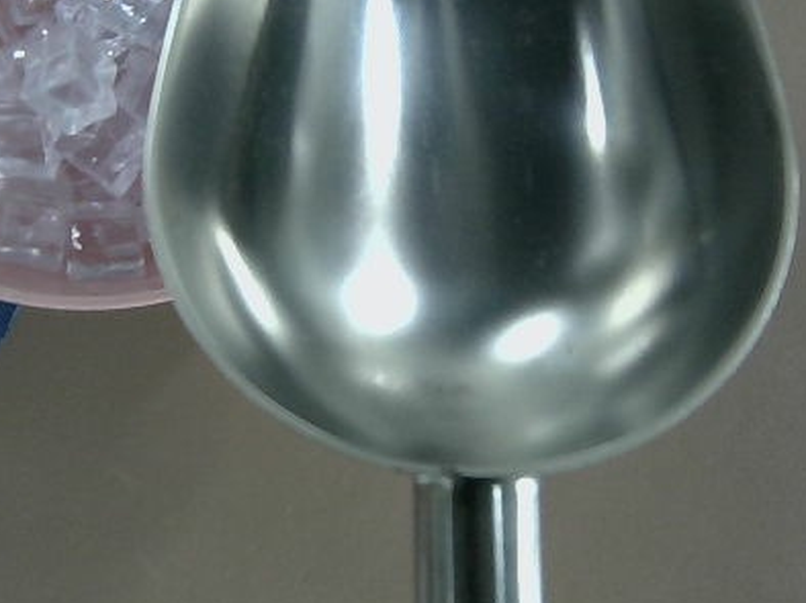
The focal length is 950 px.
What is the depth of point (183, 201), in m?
0.134
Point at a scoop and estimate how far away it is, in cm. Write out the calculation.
Location: (471, 182)
Edge pixels: (158, 255), (788, 255)
Size in pixels = 788 - 158 = 630 px
True size ≈ 9.1 cm
Depth = focal length * true size / size in pixels = 950 * 9.1 / 630 = 13.7 cm
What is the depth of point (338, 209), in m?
0.134
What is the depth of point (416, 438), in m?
0.122
